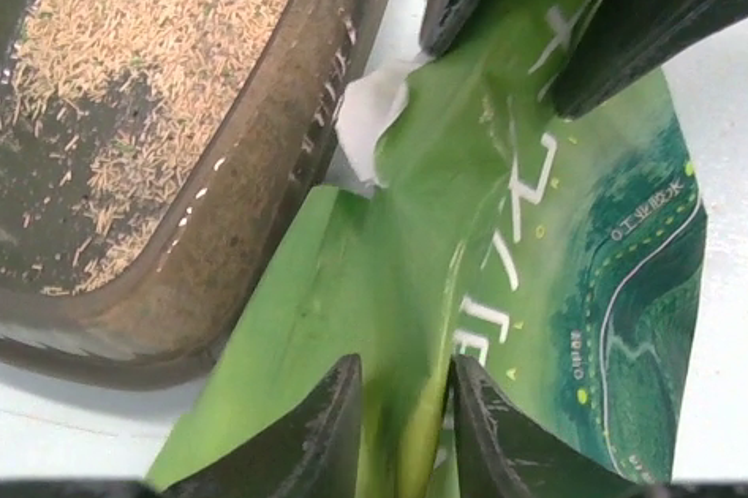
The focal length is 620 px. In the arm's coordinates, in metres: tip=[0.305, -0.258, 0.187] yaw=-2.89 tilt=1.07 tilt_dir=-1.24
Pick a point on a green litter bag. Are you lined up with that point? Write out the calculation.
Green litter bag: pixel (525, 239)
Spot straight below the gripper: (405, 356)
Gap right in the image ≈ 0.030 m
Gap up in the image ≈ 0.032 m
Image right, in the arm's axes = (cos(yaw), sin(yaw)) = (cos(-2.89), sin(-2.89)) = (-0.969, -0.249)
Image up, in the arm's axes = (-sin(yaw), cos(yaw)) = (0.249, -0.969)
Move = gap right · image right + gap up · image up = 0.030 · (-0.969, -0.249) + 0.032 · (0.249, -0.969) = (-0.021, -0.038) m
Goal = tip + move = (0.305, -0.258) + (-0.021, -0.038) = (0.284, -0.296) m
Length of the move = √((-0.021)² + (-0.038)²) = 0.043 m
Lined up (within 0.02 m)? 0.043 ≥ 0.02, so no
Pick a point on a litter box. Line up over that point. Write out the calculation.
Litter box: pixel (128, 68)
Spot straight below the gripper: (405, 356)
Gap right in the image ≈ -0.199 m
Gap up in the image ≈ 0.189 m
Image right, in the arm's axes = (cos(yaw), sin(yaw)) = (cos(-2.89), sin(-2.89)) = (-0.969, -0.249)
Image up, in the arm's axes = (-sin(yaw), cos(yaw)) = (0.249, -0.969)
Move = gap right · image right + gap up · image up = -0.199 · (-0.969, -0.249) + 0.189 · (0.249, -0.969) = (0.240, -0.134) m
Goal = tip + move = (0.305, -0.258) + (0.240, -0.134) = (0.545, -0.392) m
Length of the move = √(0.240² + (-0.134)²) = 0.275 m
Lined up to begin with (within 0.02 m)? 0.275 ≥ 0.02, so no
